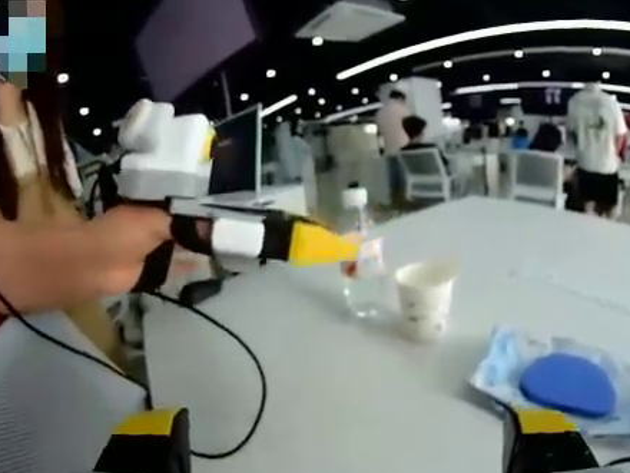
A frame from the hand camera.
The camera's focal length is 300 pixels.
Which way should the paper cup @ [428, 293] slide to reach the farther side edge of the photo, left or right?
left
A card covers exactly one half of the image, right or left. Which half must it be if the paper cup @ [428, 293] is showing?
left
